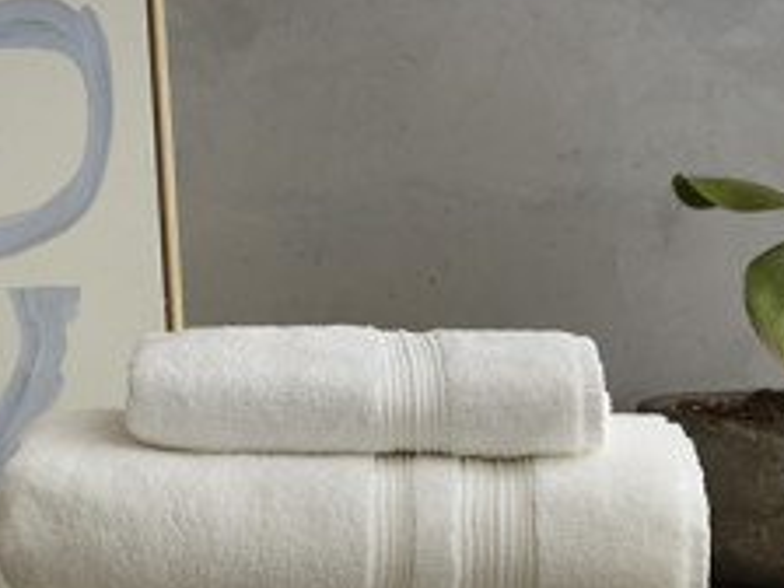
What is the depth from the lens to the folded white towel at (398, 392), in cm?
156.4
